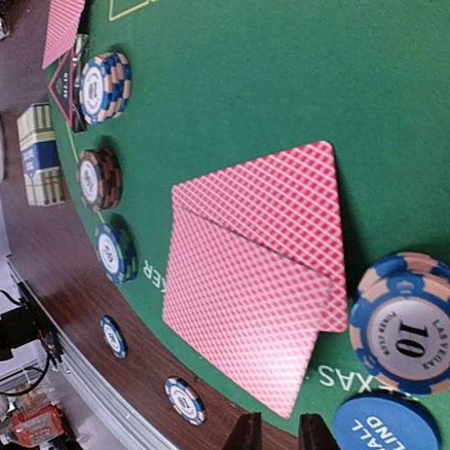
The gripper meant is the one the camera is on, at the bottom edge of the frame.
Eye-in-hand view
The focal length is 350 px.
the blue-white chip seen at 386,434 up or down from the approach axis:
Down
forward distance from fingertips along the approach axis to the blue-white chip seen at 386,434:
0.7 in
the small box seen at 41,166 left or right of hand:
Left
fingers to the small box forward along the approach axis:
7.6 in
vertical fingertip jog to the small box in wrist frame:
1.9 in up
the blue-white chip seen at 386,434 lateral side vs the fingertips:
Right
